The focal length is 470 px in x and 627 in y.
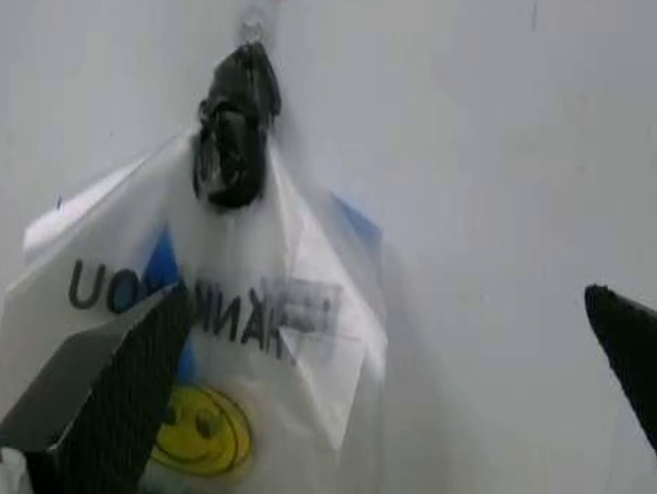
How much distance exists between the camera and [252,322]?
1.350 ft

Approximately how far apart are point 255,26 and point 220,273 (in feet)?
0.585

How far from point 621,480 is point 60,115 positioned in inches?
23.80

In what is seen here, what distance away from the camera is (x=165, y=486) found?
1.388 feet

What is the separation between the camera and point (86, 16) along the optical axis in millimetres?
467

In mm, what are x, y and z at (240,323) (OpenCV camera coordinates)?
(-77, 51, 414)

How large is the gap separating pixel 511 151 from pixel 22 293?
0.439 meters

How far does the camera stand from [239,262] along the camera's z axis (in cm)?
42.0

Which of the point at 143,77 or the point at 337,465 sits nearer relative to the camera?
the point at 337,465

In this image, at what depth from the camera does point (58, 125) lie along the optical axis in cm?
46.6

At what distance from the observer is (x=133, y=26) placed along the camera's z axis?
18.28 inches

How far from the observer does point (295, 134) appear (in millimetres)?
454

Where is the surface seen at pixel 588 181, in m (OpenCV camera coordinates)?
(0.246, -0.046, 0.442)

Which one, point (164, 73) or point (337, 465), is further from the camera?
point (164, 73)

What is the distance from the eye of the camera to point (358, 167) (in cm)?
45.1

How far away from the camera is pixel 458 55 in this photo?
0.449 m

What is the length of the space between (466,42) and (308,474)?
0.327 meters

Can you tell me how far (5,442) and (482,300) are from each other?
1.384 feet

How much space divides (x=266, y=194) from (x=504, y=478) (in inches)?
11.87

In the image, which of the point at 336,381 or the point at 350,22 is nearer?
the point at 336,381

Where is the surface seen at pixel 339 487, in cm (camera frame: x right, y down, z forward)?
(0.9, 14.6, 37.3)
